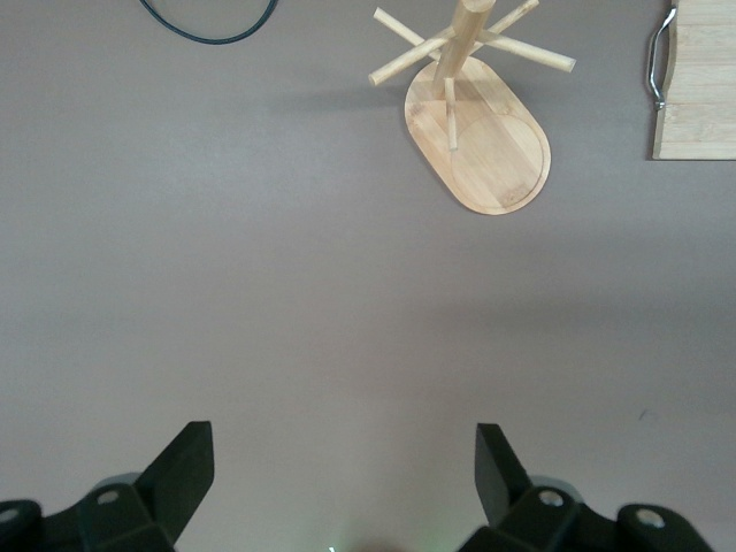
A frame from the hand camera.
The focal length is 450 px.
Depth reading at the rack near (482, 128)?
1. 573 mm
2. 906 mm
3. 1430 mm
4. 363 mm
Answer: 1
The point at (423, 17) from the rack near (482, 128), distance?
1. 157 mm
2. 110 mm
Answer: 1
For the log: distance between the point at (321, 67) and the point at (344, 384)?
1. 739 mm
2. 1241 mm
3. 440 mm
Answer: 3
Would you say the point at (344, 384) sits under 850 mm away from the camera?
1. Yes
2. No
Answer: 1
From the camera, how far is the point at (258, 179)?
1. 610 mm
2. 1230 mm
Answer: 1
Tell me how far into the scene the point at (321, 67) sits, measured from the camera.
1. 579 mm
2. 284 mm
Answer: 1
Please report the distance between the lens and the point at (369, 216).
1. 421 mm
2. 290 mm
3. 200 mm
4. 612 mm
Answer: 4
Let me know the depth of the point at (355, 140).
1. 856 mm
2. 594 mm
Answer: 2
